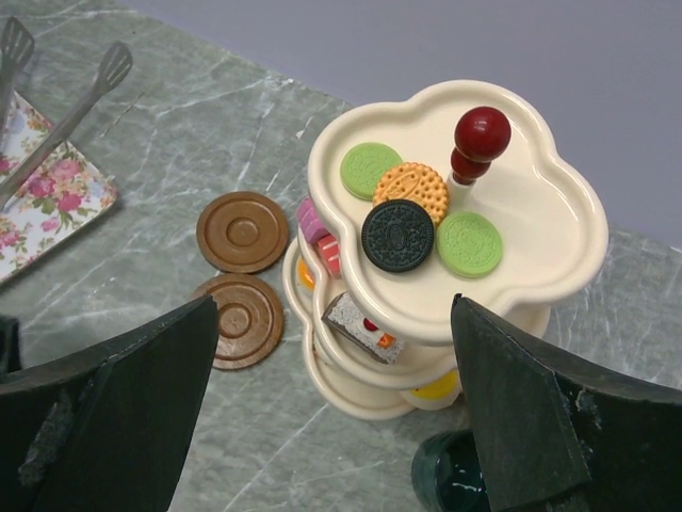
fingertips → the green biscuit at pixel (368, 160) (cm): 16.8
distance, fingertips to the orange biscuit at pixel (416, 181) (cm): 14.2
left/right shift for the brown saucer at pixel (242, 228) (cm): 12.7 to the left
forward distance from the jaw tips along the gripper's pointing direction to the brown saucer at pixel (242, 228) (cm): 27.0
